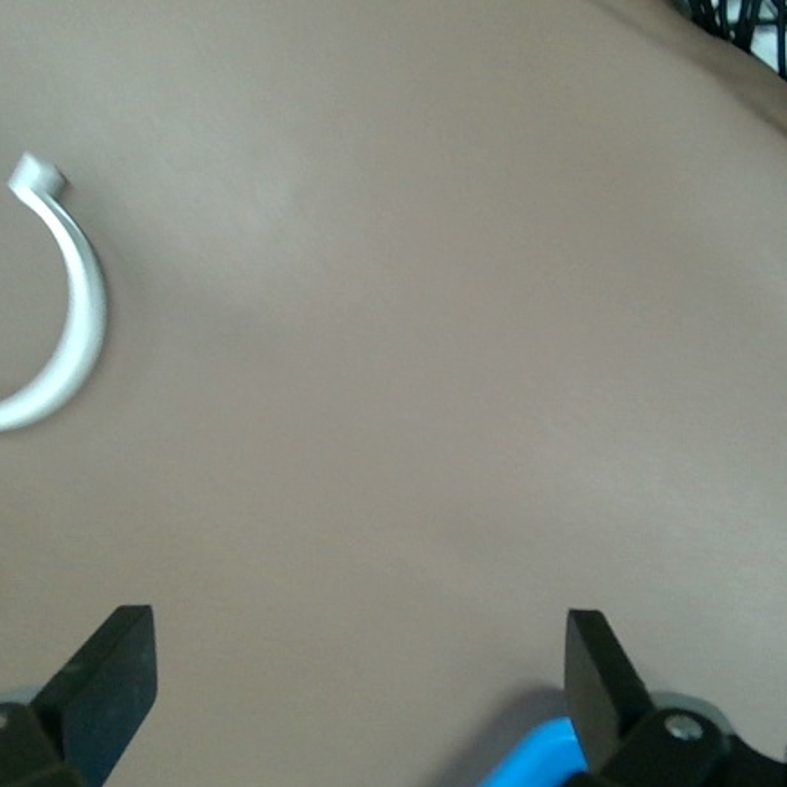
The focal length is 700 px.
1. For the fingers to point straight at the white curved clip near (87, 325), how much horizontal and vertical travel is needed?
(1) left: 189 mm / up: 74 mm
(2) right: 189 mm / up: 74 mm
(3) right: 189 mm / down: 74 mm
(4) left: 189 mm / down: 74 mm
(1)
2. tcp to the white curved clip near (87, 325) along the approach axis, how far
(1) 281 mm
(2) 145 mm
(3) 75 mm
(1)
